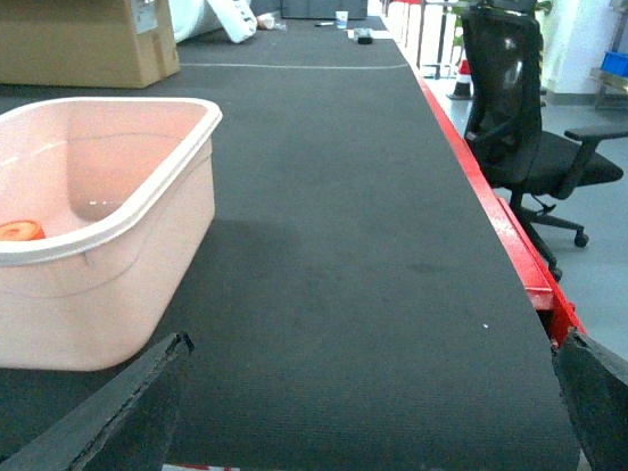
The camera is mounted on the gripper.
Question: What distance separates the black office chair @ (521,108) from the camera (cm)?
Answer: around 154.9 cm

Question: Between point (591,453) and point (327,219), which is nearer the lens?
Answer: point (591,453)

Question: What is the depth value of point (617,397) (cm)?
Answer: around 7.7 cm

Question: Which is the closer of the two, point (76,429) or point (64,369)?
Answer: point (76,429)

